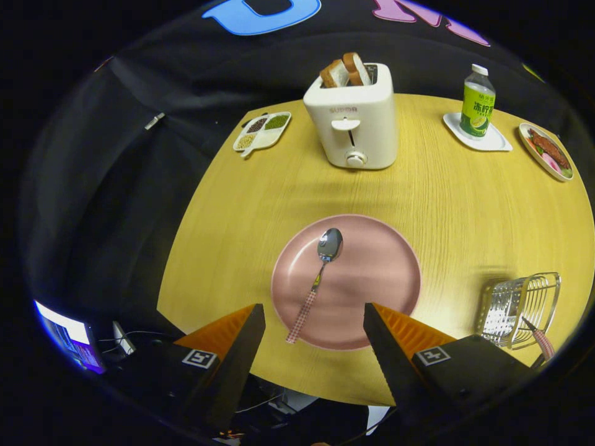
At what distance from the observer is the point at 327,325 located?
24.0 centimetres

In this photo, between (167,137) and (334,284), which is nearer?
(334,284)

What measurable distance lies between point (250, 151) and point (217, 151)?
48.6cm

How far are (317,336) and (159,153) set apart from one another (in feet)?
3.014

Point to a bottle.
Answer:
(477, 103)

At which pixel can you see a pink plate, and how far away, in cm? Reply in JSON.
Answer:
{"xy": [375, 273], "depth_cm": 24.7}

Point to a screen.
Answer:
(68, 339)

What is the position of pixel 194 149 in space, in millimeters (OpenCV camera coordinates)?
(-490, -396, 809)

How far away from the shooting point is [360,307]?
0.770ft

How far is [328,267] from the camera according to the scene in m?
0.277

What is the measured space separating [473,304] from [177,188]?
1028 mm

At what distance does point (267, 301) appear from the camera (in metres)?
0.297

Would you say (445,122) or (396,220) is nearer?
(396,220)

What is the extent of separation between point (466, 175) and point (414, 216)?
0.143 metres

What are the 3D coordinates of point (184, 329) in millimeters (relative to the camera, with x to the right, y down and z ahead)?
(-264, 268, 346)

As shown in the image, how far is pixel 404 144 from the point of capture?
12.90 inches

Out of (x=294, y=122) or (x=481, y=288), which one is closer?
(x=481, y=288)

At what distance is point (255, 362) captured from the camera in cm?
26.3

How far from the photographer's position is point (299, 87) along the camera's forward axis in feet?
1.659

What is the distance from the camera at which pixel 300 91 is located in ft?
1.730

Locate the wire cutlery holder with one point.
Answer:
(517, 306)

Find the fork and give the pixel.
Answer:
(539, 339)

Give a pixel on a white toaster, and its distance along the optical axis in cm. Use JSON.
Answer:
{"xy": [356, 120], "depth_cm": 22.5}
